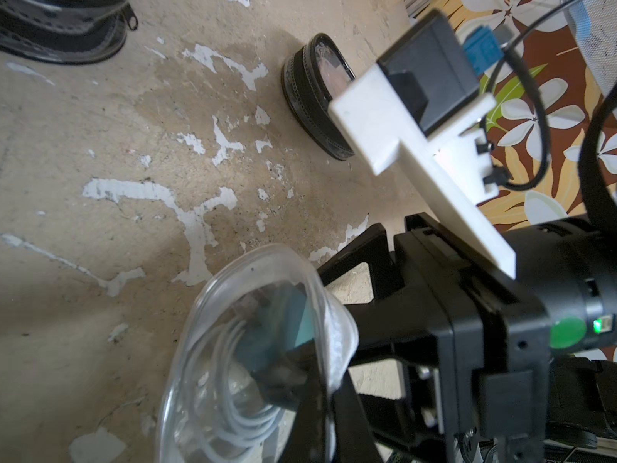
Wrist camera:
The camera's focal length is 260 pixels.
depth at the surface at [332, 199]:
241 millimeters
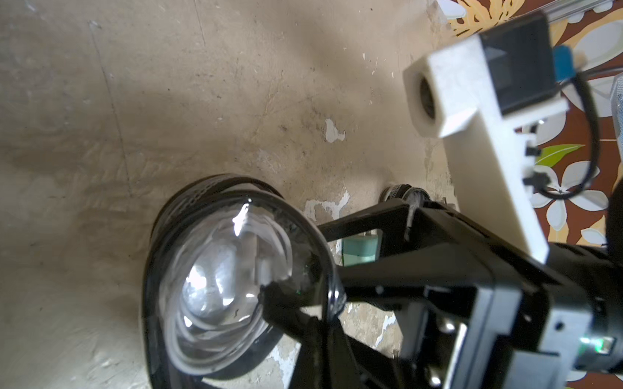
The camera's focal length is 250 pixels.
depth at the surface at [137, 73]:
125 millimeters
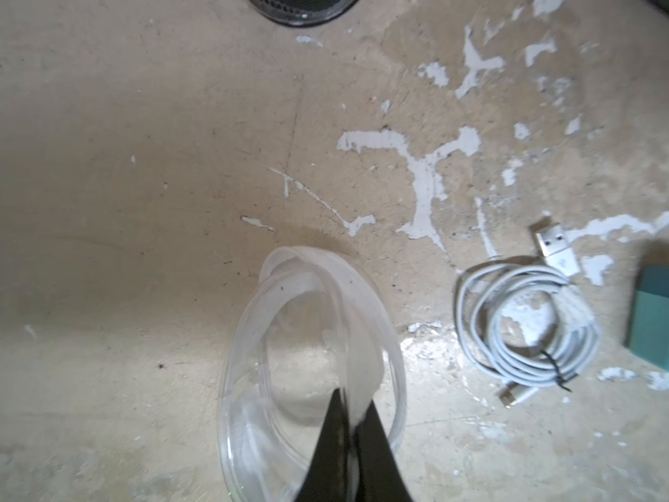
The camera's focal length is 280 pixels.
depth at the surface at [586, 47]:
132 millimeters
